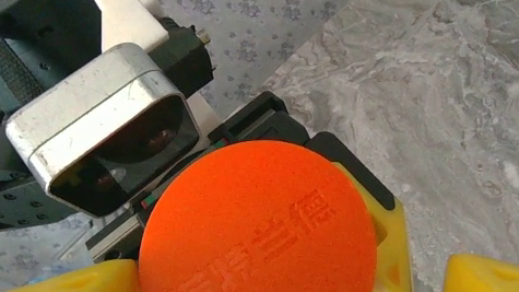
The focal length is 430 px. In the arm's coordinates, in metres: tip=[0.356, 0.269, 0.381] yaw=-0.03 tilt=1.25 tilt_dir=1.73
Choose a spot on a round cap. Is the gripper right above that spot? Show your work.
Round cap: at (258, 261)
Spot straight below the gripper: (292, 277)
Offset right in the image ≈ -0.001 m
Offset up in the image ≈ -0.001 m
Image right, in the arm's axes = (cos(yaw), sin(yaw)) = (cos(-0.03), sin(-0.03)) = (1.000, -0.030)
Image up, in the arm's axes = (-sin(yaw), cos(yaw)) = (0.030, 1.000)
Move = offset right * image right + offset up * image up = -0.001 * (1.000, -0.030) + (-0.001) * (0.030, 1.000) = (-0.001, -0.001) m
New position = tip + move = (0.356, 0.269) + (-0.001, -0.001) = (0.355, 0.268) m
Length of the move = sqrt((-0.001)^2 + (-0.001)^2) = 0.001 m
Lined up (within 0.02 m)? 0.001 < 0.02, so yes
